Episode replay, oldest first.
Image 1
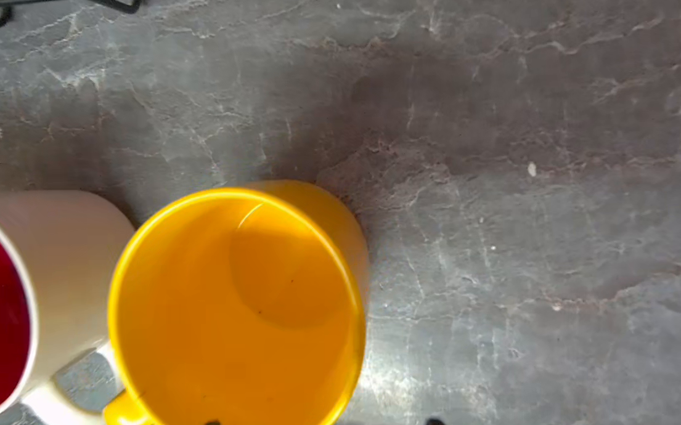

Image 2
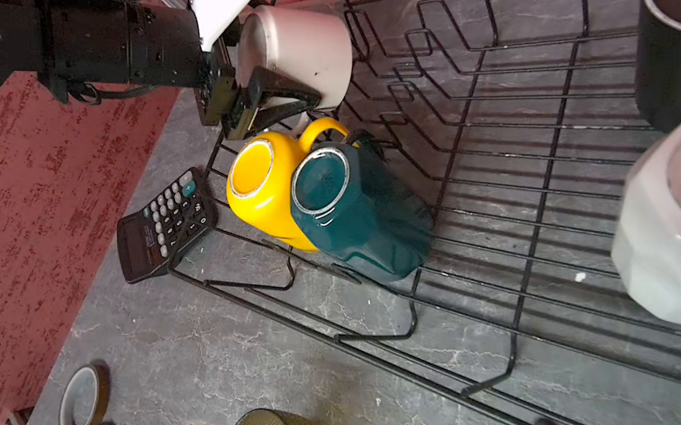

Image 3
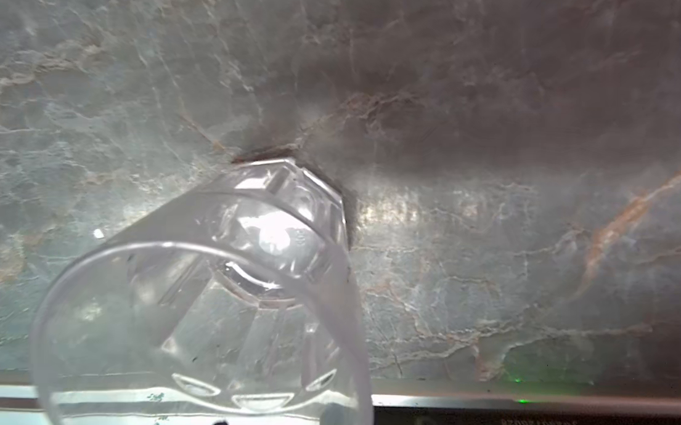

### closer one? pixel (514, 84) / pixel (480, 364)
pixel (514, 84)

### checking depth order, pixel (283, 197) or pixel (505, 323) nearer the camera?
pixel (283, 197)

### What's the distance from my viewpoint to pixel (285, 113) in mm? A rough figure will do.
160

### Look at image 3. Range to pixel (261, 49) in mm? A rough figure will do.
152

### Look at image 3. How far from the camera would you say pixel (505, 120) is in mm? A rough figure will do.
157

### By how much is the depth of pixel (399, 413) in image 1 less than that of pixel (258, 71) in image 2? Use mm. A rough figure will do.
109

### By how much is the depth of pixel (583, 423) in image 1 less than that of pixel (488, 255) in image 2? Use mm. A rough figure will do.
134

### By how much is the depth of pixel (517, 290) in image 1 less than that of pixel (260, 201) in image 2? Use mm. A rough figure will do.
126

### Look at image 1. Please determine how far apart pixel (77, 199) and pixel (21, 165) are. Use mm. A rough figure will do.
61

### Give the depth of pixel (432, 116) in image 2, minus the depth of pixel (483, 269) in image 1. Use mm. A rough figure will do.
214

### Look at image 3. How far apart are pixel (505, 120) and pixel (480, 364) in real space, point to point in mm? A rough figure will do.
106

